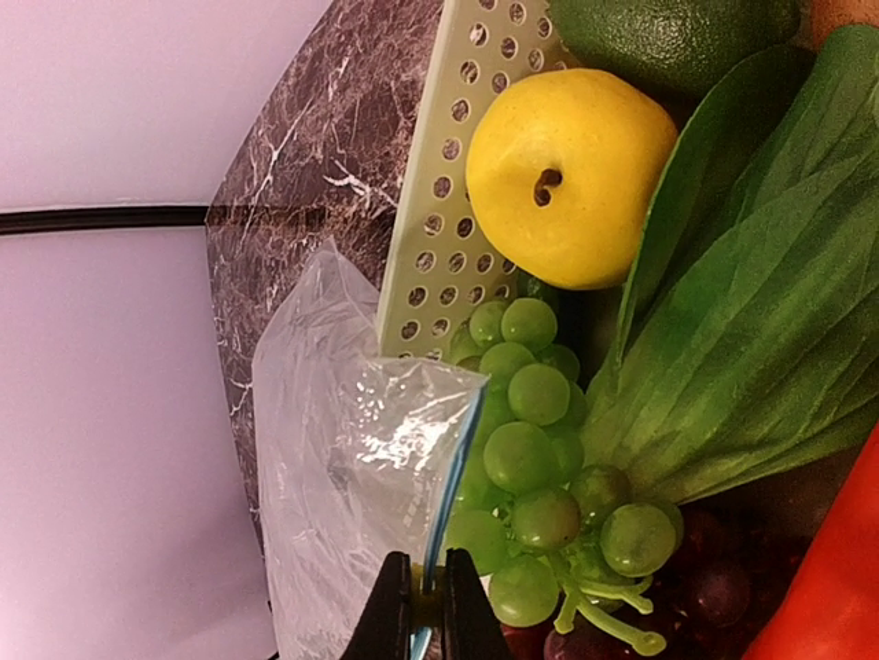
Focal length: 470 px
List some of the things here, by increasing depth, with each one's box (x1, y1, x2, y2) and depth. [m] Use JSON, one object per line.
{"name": "green leafy vegetable", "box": [582, 26, 879, 502], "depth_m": 0.093}
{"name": "green grape bunch", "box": [445, 285, 683, 656], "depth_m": 0.106}
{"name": "green avocado", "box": [549, 0, 801, 99], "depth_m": 0.109}
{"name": "yellow apple", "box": [466, 69, 677, 290], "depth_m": 0.130}
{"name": "beige perforated plastic basket", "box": [378, 0, 574, 359], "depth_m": 0.187}

